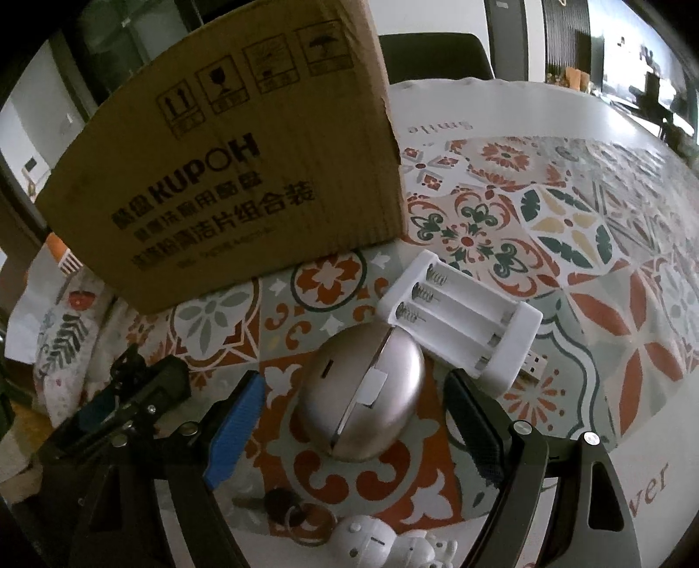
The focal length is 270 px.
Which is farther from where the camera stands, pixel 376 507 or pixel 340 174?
pixel 340 174

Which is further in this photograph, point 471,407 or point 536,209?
point 536,209

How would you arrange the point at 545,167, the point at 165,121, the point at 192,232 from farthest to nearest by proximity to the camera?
the point at 545,167 > the point at 192,232 > the point at 165,121

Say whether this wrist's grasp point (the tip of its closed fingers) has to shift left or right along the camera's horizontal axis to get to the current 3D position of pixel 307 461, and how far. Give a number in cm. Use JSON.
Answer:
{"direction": "left", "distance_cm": 2.3}

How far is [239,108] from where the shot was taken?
0.08 m

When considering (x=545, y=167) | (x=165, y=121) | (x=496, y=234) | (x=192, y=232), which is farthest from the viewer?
(x=545, y=167)

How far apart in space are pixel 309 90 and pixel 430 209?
12.2 cm

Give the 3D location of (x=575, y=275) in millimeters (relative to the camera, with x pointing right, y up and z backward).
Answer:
(139, 16, -126)

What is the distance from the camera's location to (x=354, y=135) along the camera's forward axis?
102mm

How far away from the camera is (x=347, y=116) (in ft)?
0.31

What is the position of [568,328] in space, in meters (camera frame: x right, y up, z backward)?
(0.117, -0.015, -0.112)

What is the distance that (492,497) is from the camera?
0.08m

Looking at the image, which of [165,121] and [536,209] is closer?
[165,121]

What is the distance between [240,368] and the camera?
0.15m

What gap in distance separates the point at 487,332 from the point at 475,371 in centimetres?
2.0

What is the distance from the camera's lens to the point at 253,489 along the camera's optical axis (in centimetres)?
10.6

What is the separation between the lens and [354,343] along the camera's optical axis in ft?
0.36

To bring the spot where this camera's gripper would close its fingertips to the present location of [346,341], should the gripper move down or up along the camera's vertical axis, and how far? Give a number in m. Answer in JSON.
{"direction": "up", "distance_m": 0.020}

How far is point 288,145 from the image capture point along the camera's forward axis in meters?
0.10

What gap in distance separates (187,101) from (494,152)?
252 mm

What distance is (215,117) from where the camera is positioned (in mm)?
81

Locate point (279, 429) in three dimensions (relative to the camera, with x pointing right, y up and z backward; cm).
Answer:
(-3.7, -6.5, -12.2)

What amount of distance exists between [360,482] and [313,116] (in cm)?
15.9

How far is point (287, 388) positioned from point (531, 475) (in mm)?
118

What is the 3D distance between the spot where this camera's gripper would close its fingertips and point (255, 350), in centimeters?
6.3

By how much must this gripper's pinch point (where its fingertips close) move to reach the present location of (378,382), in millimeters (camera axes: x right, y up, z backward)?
(8, 6, 32)

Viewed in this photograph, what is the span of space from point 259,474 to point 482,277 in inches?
6.36
